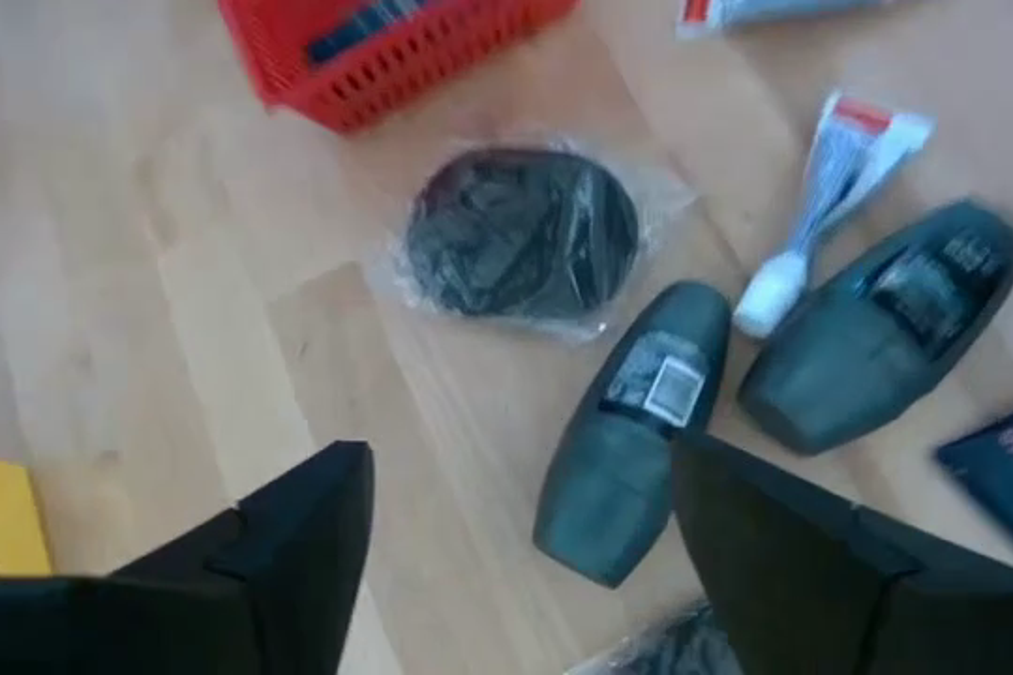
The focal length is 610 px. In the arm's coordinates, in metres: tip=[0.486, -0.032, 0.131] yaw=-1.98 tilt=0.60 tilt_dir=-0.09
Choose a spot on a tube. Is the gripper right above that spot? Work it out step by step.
Tube: pixel (867, 134)
Spot straight below the gripper: (557, 463)
Offset right in the picture ≈ 0.115 m
Offset up in the picture ≈ 0.116 m
Picture right, in the arm's axes = (cos(yaw), sin(yaw)) = (cos(-1.98), sin(-1.98)) = (-0.398, -0.917)
Picture up, in the arm's axes = (-sin(yaw), cos(yaw)) = (0.917, -0.398)
Move = offset right × picture right + offset up × picture up = 0.115 × (-0.398, -0.917) + 0.116 × (0.917, -0.398) = (0.061, -0.152) m
New position = tip + move = (0.486, -0.032) + (0.061, -0.152) = (0.547, -0.184) m
Distance to move = √(0.061² + (-0.152)²) = 0.164 m
Lined up (within 0.02 m)? 0.164 ≥ 0.02, so no
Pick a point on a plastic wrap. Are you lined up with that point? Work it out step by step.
Plastic wrap: pixel (539, 222)
Spot straight below the gripper: (557, 463)
Offset right in the picture ≈ -0.005 m
Offset up in the picture ≈ 0.096 m
Picture right, in the arm's axes = (cos(yaw), sin(yaw)) = (cos(-1.98), sin(-1.98)) = (-0.398, -0.917)
Picture up, in the arm's axes = (-sin(yaw), cos(yaw)) = (0.917, -0.398)
Move = offset right × picture right + offset up × picture up = -0.005 × (-0.398, -0.917) + 0.096 × (0.917, -0.398) = (0.090, -0.034) m
New position = tip + move = (0.486, -0.032) + (0.090, -0.034) = (0.576, -0.066) m
Distance to move = √(0.090² + (-0.034)²) = 0.096 m
Lined up (within 0.02 m)? 0.096 ≥ 0.02, so no
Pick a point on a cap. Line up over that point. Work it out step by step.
Cap: pixel (777, 287)
Spot straight below the gripper: (557, 463)
Offset right in the picture ≈ 0.077 m
Offset up in the picture ≈ 0.059 m
Picture right, in the arm's axes = (cos(yaw), sin(yaw)) = (cos(-1.98), sin(-1.98)) = (-0.398, -0.917)
Picture up, in the arm's axes = (-sin(yaw), cos(yaw)) = (0.917, -0.398)
Move = offset right × picture right + offset up × picture up = 0.077 × (-0.398, -0.917) + 0.059 × (0.917, -0.398) = (0.023, -0.094) m
New position = tip + move = (0.486, -0.032) + (0.023, -0.094) = (0.509, -0.126) m
Distance to move = √(0.023² + (-0.094)²) = 0.097 m
Lined up before moving (within 0.02 m)? 0.097 ≥ 0.02, so no
